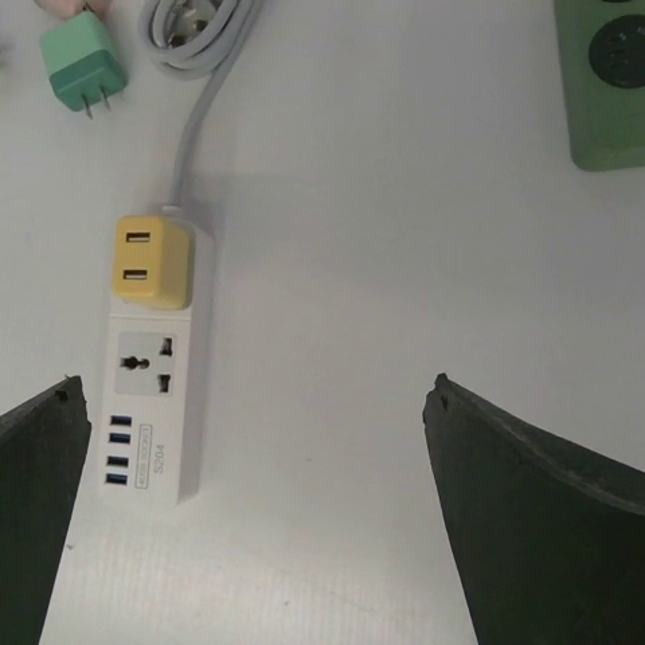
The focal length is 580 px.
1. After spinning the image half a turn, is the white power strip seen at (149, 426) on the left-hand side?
No.
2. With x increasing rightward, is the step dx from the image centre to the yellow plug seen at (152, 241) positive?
No.
